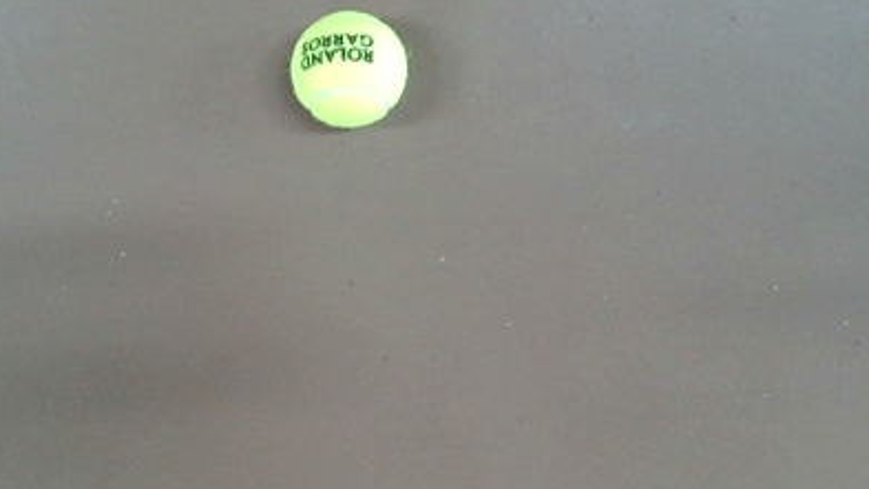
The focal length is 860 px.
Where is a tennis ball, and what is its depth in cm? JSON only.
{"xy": [350, 58], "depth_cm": 47.9}
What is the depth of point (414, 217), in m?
0.56
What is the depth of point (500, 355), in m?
0.58
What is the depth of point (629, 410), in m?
0.58
